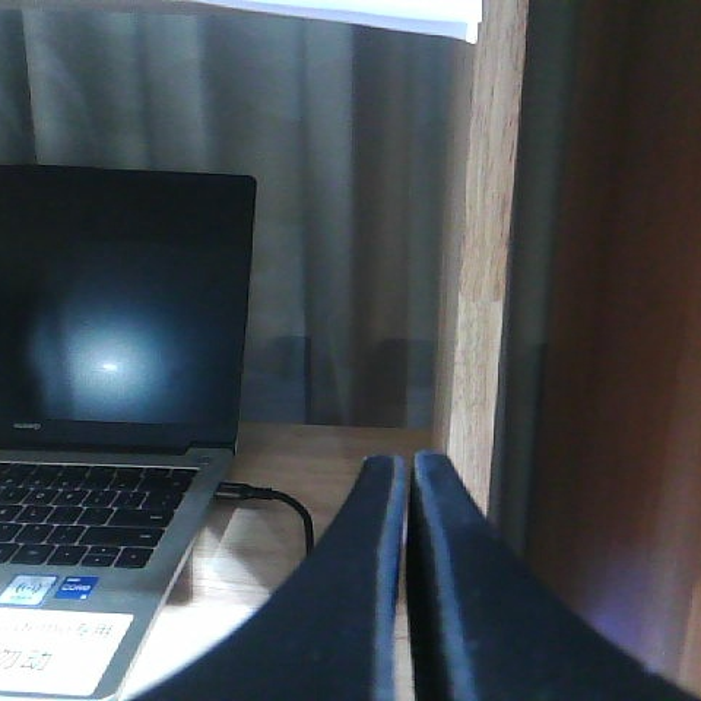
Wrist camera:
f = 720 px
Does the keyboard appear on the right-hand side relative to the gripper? no
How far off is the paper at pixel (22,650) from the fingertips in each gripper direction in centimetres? left 17.7 centimetres, down 19.3 centimetres and forward 16.2 centimetres
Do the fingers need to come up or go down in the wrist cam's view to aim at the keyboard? down
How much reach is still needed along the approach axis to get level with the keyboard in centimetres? 27.6 centimetres
